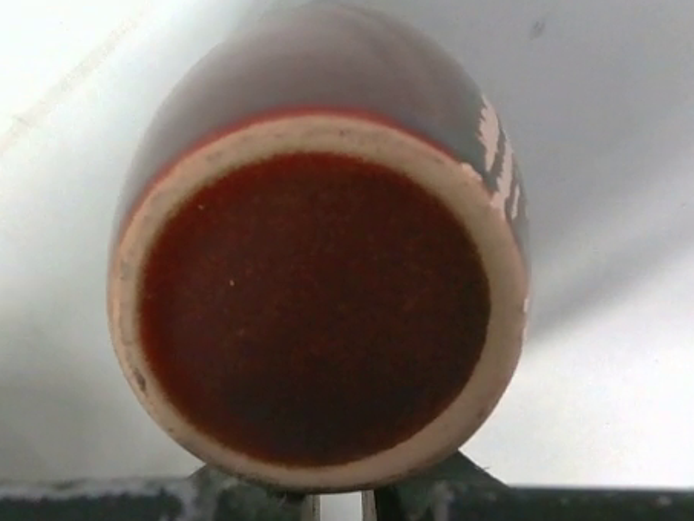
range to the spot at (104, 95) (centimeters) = 14
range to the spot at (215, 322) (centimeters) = 7
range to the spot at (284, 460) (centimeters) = 7
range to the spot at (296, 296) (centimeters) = 7
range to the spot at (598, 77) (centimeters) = 14
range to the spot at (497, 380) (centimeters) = 7
